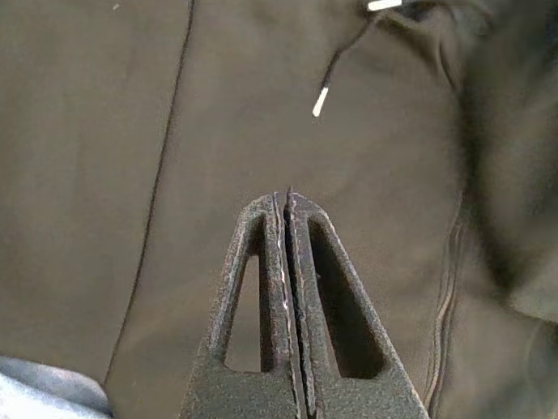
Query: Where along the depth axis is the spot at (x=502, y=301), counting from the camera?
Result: About 47.1 cm
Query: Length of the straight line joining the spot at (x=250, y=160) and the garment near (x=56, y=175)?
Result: About 10.7 cm
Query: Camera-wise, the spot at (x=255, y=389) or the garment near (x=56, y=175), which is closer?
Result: The spot at (x=255, y=389)
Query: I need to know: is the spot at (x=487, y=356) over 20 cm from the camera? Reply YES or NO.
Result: YES
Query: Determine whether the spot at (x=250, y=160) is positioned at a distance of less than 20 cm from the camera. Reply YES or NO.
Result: NO
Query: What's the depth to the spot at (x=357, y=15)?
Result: About 32.8 cm
